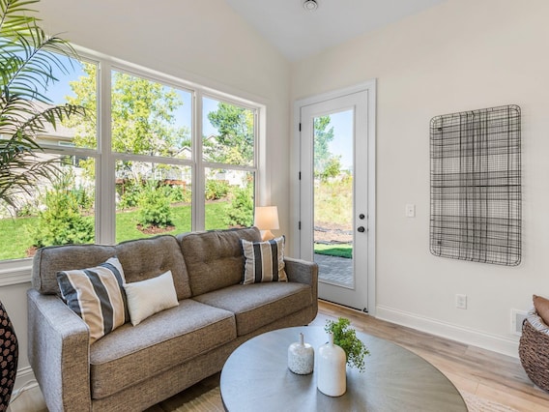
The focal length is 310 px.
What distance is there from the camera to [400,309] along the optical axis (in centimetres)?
311

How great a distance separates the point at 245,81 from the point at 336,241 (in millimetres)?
2063

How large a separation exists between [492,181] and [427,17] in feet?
5.25

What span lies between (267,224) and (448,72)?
7.20 ft

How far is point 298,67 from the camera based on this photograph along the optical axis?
3923 mm

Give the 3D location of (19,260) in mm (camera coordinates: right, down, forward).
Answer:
(-1716, 368, 2039)

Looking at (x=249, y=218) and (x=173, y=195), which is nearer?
(x=173, y=195)

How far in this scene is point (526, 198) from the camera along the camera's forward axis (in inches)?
97.3

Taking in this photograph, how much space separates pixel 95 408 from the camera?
1.44 m

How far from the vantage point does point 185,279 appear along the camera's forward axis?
239 cm

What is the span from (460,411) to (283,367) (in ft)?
2.25

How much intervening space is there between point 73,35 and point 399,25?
9.34 ft

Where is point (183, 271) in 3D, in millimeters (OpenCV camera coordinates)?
(-714, 509, 2408)

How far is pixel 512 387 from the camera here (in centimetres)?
210

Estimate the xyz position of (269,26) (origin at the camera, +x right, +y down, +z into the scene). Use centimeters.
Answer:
(-6, -198, 346)

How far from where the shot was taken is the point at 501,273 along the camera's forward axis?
2.59 meters

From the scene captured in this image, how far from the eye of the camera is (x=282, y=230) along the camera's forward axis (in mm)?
3966

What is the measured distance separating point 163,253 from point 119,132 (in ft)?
3.50

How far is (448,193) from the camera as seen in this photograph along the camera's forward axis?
281cm

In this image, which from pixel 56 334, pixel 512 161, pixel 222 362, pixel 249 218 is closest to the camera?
pixel 56 334

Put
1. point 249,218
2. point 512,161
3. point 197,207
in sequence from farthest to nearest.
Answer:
point 249,218, point 197,207, point 512,161

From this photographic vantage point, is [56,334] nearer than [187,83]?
Yes

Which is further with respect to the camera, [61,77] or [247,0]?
[247,0]
